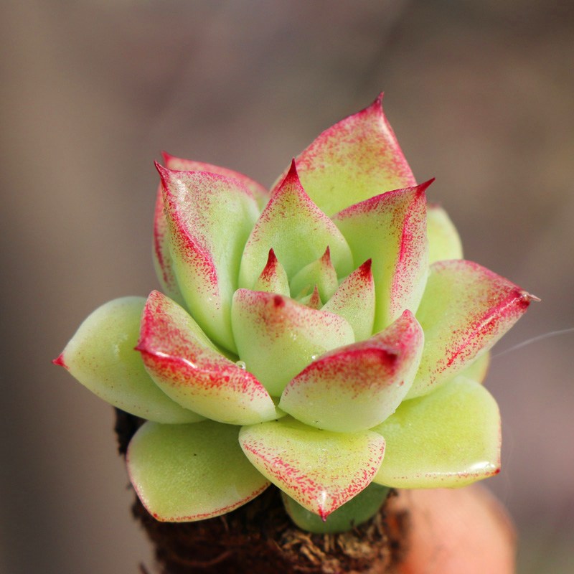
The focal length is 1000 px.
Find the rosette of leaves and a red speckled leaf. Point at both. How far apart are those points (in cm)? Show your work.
Rosette of leaves: pixel (303, 337), depth ≈ 9.8 cm
Red speckled leaf: pixel (207, 243), depth ≈ 10.5 cm
Gap across the image ≈ 1.4 cm
Depth gap = 10.5 - 9.8 = 0.7 cm
Total distance = √(gap across the image² + depth gap²) = √(1.4² + 0.7²) = 1.6 cm
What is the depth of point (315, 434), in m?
0.102
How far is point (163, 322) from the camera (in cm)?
9.7
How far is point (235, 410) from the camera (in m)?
0.098
